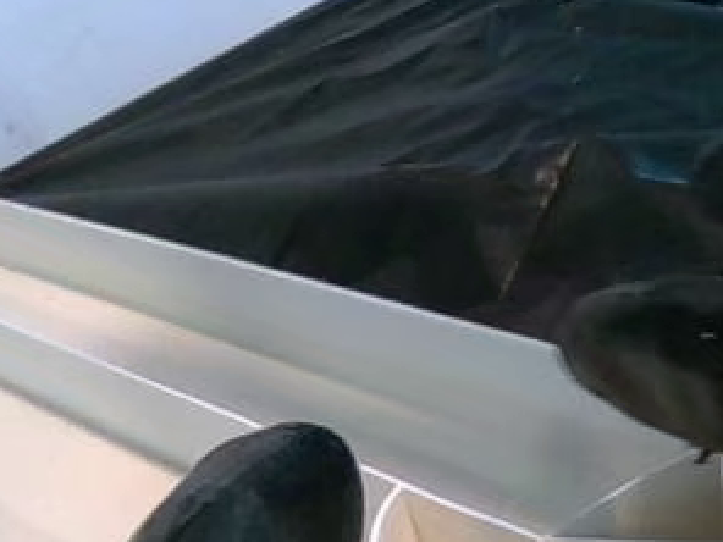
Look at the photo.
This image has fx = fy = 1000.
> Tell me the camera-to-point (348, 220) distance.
15.2 inches
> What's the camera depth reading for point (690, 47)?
17.9 inches
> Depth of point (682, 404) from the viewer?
5.8 inches
